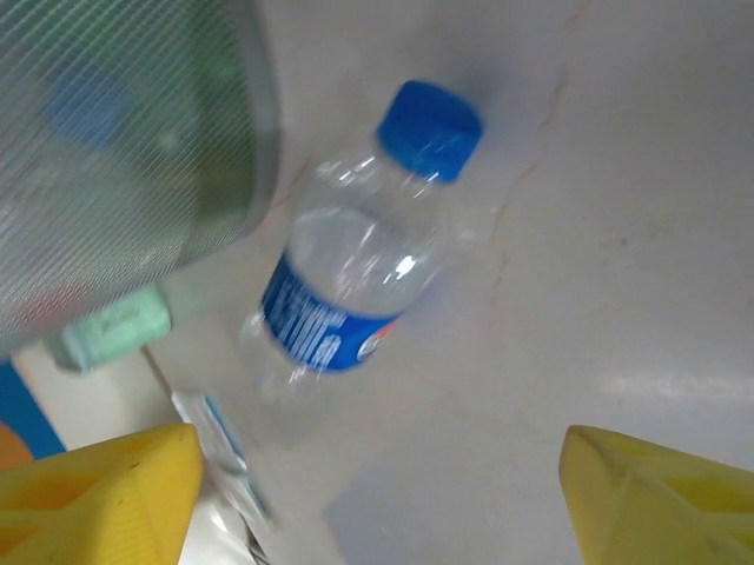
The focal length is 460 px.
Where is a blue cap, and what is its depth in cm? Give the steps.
Location: (430, 128)
Edges: (389, 108), (470, 153)
Apparent size = √((470 − 389)² + (153 − 108)²) = 93 px
True size ≈ 2.9 cm
Distance = focal length × true size / apparent size = 460 × 2.9 / 93 = 14.3 cm
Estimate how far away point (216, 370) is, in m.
0.449
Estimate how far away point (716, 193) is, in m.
0.119
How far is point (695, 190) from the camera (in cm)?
12.2
